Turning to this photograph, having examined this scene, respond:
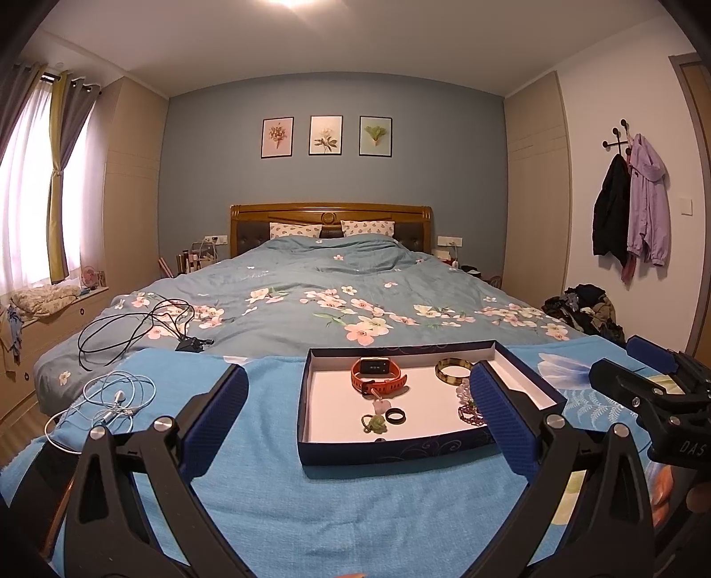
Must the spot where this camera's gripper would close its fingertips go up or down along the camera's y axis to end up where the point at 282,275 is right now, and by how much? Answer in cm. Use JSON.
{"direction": "up", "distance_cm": 8.1}

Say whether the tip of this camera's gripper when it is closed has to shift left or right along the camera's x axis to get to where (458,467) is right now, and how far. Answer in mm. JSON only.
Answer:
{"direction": "right", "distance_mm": 93}

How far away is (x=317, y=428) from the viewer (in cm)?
25.7

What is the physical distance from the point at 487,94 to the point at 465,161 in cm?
89.8

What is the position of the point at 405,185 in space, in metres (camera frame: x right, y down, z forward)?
(0.421, -0.915, 2.332)

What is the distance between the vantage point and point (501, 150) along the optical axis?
2.269 m

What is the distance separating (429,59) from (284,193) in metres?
1.812

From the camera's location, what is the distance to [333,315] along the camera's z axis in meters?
0.695

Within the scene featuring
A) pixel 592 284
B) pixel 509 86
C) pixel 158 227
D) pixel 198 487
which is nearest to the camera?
pixel 198 487

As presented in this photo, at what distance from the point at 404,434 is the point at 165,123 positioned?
3.340 metres

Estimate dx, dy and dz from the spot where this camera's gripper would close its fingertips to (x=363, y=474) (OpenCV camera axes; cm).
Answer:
(0.5, 12.9, 6.9)

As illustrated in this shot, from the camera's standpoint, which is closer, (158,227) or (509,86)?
(509,86)

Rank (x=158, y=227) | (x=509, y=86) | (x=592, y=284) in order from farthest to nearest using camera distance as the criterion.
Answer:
(x=158, y=227) > (x=509, y=86) > (x=592, y=284)

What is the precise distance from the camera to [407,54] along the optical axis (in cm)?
166.9

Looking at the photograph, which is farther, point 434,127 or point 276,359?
point 434,127

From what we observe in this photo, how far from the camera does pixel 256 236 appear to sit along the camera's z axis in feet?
7.395

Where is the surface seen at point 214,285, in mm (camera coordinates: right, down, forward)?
(-639, -8, 1102)

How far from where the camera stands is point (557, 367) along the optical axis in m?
0.352

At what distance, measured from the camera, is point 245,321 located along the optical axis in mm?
663

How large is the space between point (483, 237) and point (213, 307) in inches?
96.11

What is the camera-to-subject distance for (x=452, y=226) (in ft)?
8.007

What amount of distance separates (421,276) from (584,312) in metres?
1.058

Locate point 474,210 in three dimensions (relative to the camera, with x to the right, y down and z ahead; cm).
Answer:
(112.2, -74.0, 241.2)

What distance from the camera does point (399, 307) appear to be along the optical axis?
973 millimetres

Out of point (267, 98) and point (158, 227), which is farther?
point (158, 227)

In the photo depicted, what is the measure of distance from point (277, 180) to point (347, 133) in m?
0.765

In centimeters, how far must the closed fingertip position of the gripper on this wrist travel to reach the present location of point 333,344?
46.3
